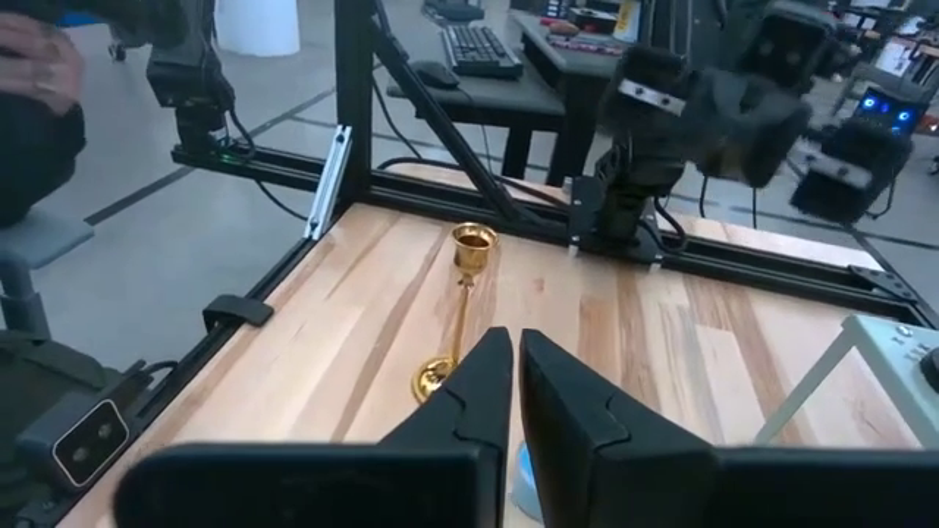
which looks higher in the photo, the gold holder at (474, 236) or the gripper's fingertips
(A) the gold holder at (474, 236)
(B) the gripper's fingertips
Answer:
(A) the gold holder at (474, 236)
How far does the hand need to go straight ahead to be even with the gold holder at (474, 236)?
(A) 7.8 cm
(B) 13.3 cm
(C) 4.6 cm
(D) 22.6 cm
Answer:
(D) 22.6 cm
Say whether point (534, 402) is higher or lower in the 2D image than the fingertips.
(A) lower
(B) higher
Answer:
(A) lower
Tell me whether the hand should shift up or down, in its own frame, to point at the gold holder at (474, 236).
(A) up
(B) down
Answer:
(B) down
